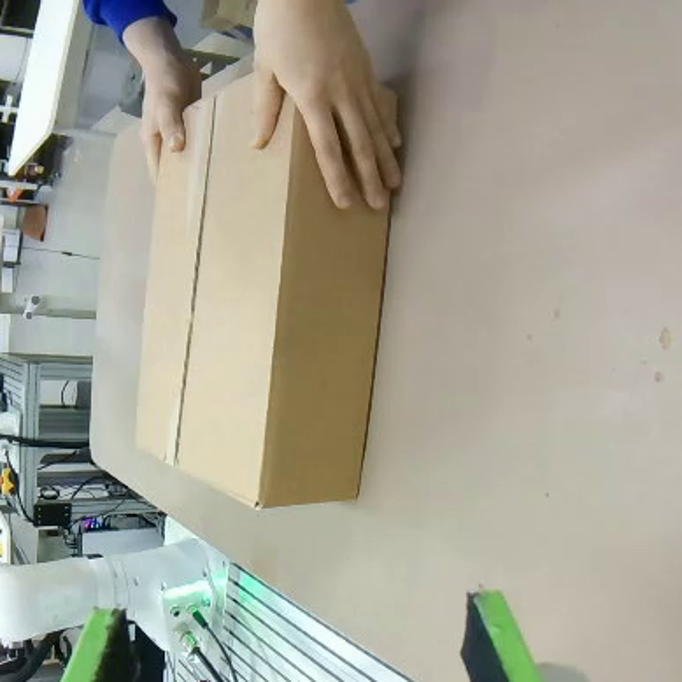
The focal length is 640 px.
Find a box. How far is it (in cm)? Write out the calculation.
Location: (269, 298)
Endpoints: (243, 503), (284, 105)
Apparent size = √((284 − 243)² + (503 − 105)²) = 400 px
Actual size ≈ 30.8 cm
Distance from the camera = focal length × actual size / apparent size = 640 × 30.8 / 400 = 49.3 cm
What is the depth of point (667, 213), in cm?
30.3
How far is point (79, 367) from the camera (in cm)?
258.2
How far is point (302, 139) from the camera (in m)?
0.441
